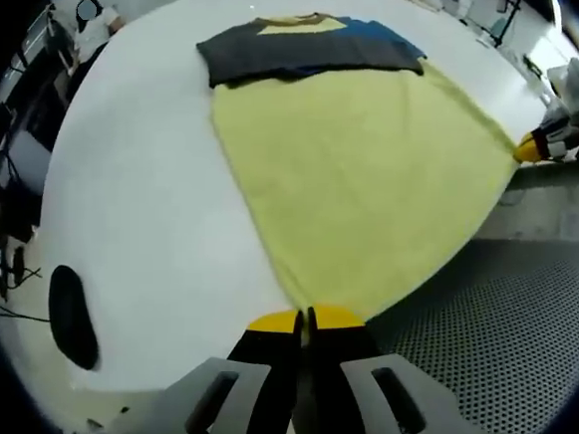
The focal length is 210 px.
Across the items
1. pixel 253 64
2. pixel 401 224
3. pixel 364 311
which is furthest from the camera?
pixel 253 64

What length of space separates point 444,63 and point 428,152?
0.304 m

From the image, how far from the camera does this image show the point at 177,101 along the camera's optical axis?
183 millimetres

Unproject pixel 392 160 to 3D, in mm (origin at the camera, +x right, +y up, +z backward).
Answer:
(86, 47, -159)

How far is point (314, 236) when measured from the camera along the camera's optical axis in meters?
0.140

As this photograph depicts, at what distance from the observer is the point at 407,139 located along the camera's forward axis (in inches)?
6.60

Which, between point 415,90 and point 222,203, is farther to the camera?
point 415,90

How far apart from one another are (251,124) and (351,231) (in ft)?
0.393

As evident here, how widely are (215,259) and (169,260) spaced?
0.037 metres

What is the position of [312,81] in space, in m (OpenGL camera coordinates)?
(0.022, 0.142, -0.189)

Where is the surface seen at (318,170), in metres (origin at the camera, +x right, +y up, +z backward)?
(0.021, 0.035, -0.155)

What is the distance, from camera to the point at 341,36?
0.226 metres

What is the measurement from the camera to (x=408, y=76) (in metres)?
0.206

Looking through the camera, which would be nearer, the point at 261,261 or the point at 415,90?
the point at 261,261

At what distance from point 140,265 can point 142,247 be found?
0.046 ft

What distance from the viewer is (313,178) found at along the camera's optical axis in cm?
15.3

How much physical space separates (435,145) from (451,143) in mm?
30

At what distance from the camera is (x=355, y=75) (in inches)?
7.73

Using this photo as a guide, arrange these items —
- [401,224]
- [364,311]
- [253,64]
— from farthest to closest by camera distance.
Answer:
[253,64] → [401,224] → [364,311]

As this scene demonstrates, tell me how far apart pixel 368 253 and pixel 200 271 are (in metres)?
0.114

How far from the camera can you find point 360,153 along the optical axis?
0.160 m

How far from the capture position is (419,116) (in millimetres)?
179

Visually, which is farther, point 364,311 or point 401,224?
point 401,224
